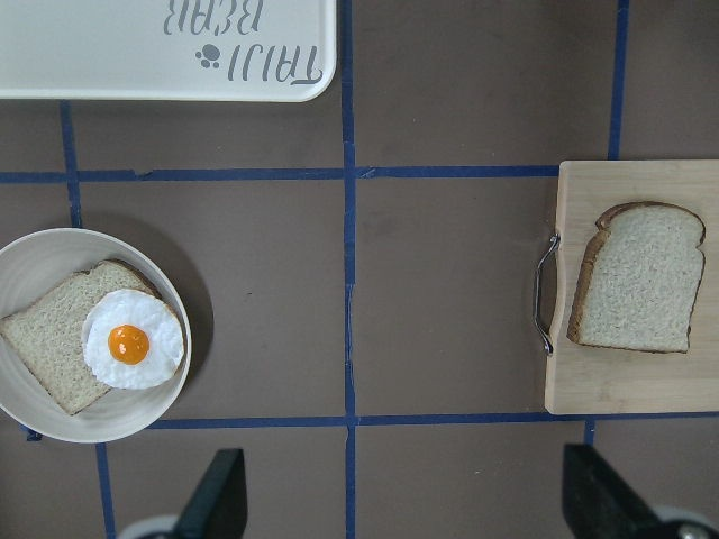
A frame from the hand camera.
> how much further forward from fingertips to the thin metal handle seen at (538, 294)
0.334 m.
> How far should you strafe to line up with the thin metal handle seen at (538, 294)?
Right 0.153 m.
